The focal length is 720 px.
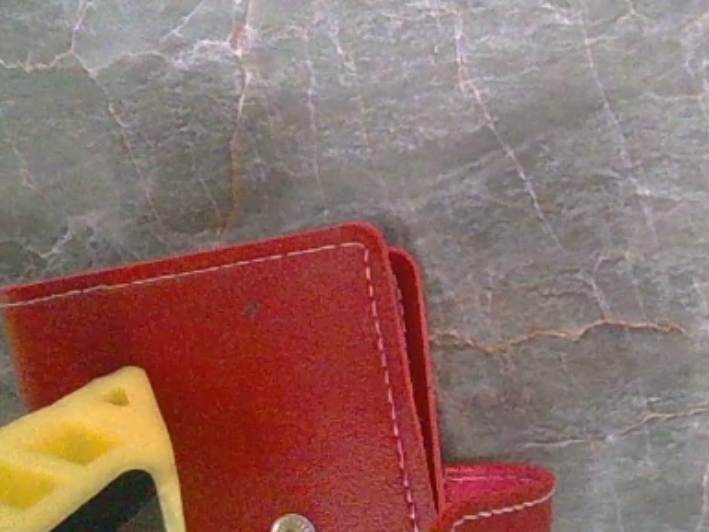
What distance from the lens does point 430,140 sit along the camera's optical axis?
4.86 inches

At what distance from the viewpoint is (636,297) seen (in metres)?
0.118

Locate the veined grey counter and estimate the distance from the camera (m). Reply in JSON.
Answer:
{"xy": [706, 231], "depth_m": 0.114}

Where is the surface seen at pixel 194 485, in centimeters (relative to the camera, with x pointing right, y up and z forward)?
(-2.9, -3.9, 13.0)

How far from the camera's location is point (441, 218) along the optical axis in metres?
0.125

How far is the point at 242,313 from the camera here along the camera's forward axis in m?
0.123

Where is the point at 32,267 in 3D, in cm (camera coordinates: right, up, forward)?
(-6.3, -0.1, 14.7)

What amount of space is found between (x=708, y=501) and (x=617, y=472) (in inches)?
0.65

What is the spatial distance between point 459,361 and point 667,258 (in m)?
0.040

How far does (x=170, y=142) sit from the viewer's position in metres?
0.136

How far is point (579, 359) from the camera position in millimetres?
122

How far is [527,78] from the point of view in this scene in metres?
0.118

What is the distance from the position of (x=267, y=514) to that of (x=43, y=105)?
0.284 feet

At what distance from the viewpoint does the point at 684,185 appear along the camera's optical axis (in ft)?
0.373

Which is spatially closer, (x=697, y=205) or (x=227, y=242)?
(x=697, y=205)
